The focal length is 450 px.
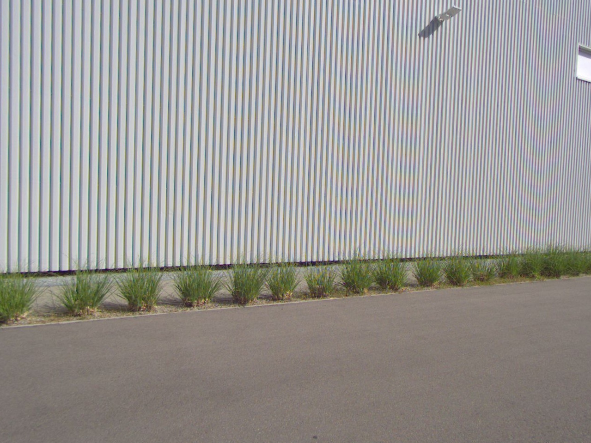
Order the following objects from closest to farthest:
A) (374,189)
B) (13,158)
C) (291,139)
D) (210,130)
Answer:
(13,158)
(210,130)
(291,139)
(374,189)

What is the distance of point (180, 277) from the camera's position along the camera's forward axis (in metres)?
6.19

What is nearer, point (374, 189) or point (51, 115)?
point (51, 115)

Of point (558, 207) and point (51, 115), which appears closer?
point (51, 115)

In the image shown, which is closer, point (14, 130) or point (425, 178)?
point (14, 130)

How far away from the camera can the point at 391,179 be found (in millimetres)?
11315

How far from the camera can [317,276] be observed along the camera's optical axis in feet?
24.5

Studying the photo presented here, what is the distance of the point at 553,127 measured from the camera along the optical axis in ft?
48.6

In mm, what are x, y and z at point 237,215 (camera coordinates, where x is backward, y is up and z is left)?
(-9097, 108, 1176)

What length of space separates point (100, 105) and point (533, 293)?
325 inches

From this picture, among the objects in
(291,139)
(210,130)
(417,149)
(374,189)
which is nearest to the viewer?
(210,130)

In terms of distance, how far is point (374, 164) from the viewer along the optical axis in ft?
36.0

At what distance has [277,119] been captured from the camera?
372 inches

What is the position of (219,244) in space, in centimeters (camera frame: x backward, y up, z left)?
(-891, -44, 151)

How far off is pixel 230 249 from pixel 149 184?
2010mm

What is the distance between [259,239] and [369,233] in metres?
2.98

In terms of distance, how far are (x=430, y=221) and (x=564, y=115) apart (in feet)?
22.4

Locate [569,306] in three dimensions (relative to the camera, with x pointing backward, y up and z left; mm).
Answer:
(-7668, -1325, -4466)

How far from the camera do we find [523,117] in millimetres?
13998

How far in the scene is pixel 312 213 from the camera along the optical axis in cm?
1005

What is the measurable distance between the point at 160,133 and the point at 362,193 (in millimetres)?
4886

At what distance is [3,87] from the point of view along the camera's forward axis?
686 cm

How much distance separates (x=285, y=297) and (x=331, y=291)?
36.6 inches
